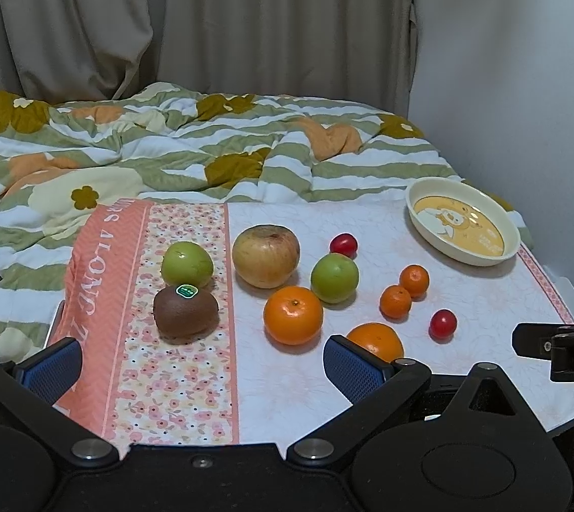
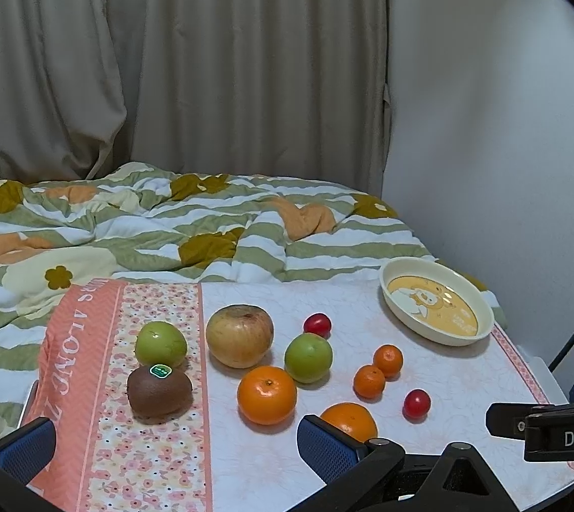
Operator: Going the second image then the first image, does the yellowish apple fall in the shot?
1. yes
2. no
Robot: 2
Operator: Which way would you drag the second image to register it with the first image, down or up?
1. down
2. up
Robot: 2
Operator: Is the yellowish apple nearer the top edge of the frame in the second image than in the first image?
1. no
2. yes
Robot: 1
